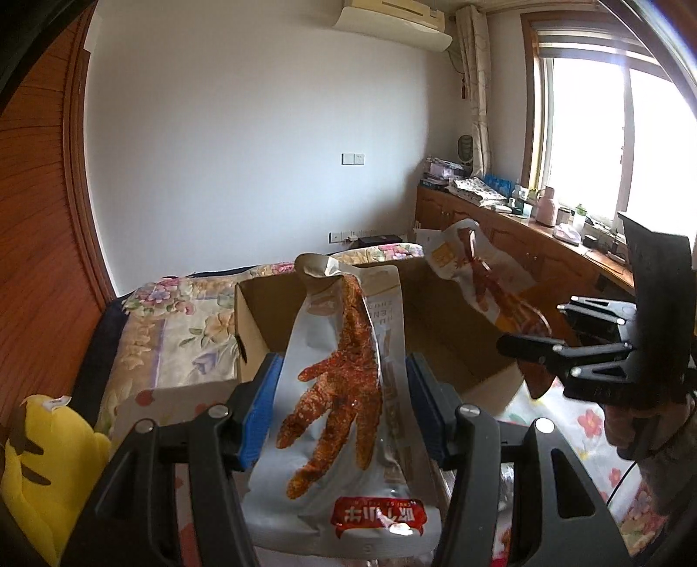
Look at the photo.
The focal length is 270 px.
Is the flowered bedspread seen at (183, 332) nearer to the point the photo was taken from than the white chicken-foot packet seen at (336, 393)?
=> no
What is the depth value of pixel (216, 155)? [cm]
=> 142.9 cm
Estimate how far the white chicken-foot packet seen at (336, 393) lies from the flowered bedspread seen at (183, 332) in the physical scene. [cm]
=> 83.8 cm
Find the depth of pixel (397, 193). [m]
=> 2.048 m
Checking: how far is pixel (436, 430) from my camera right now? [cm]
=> 7.5 cm
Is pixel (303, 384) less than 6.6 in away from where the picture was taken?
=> yes
